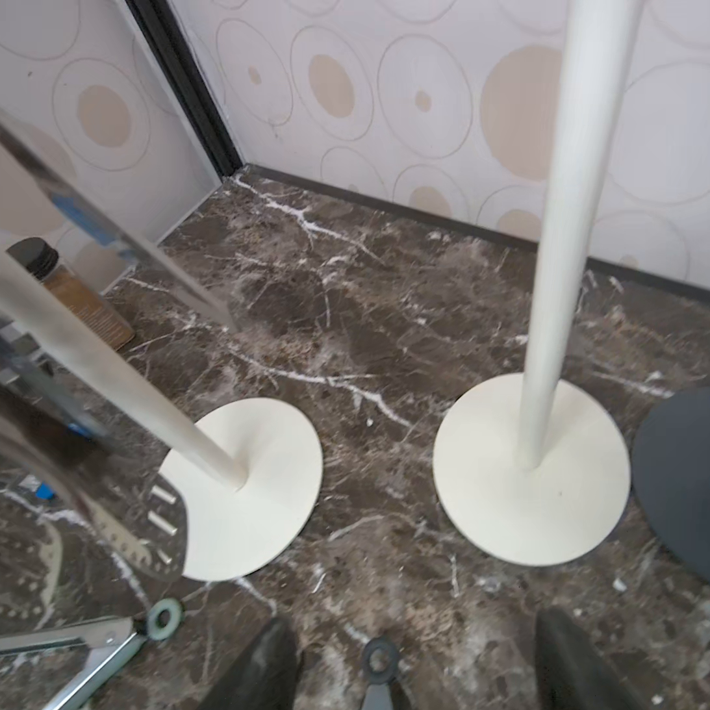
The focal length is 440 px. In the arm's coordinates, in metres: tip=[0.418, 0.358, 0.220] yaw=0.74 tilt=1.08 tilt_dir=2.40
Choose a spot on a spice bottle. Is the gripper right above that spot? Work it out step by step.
Spice bottle: at (33, 253)
Going straight down, the gripper lands at: (465, 684)
Offset right in the picture ≈ -0.337 m
Offset up in the picture ≈ 0.274 m
Picture right, in the arm's axes = (cos(yaw), sin(yaw)) = (cos(0.74), sin(0.74)) = (0.738, 0.674)
Picture up, in the arm's axes = (-sin(yaw), cos(yaw)) = (-0.674, 0.738)
Move = offset right × picture right + offset up × picture up = -0.337 × (0.738, 0.674) + 0.274 × (-0.674, 0.738) = (-0.433, -0.025) m
New position = tip + move = (0.418, 0.358) + (-0.433, -0.025) = (-0.015, 0.333) m
Length of the move = √((-0.433)² + (-0.025)²) = 0.434 m
Lined up (within 0.02 m)? 0.434 ≥ 0.02, so no
